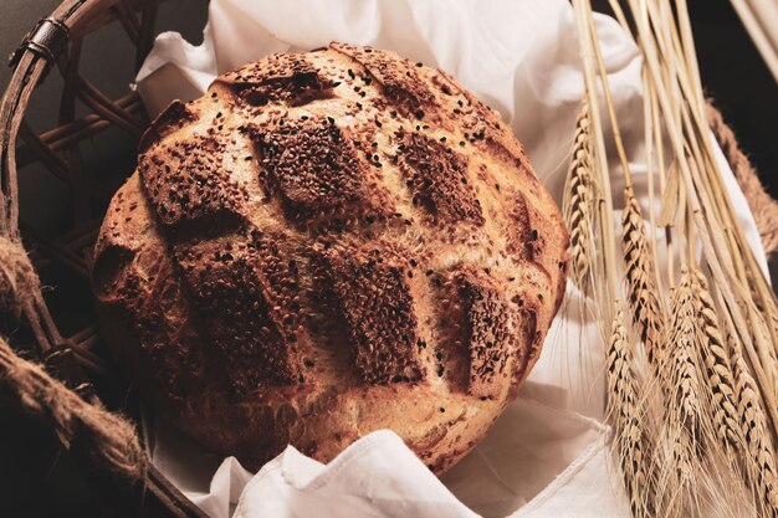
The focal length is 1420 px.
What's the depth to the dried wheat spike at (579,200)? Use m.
approximately 0.67 m
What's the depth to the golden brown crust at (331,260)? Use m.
approximately 0.58 m
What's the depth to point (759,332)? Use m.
approximately 0.63 m
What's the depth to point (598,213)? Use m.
approximately 0.67 m
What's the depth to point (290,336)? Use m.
approximately 0.58 m
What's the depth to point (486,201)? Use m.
approximately 0.61 m
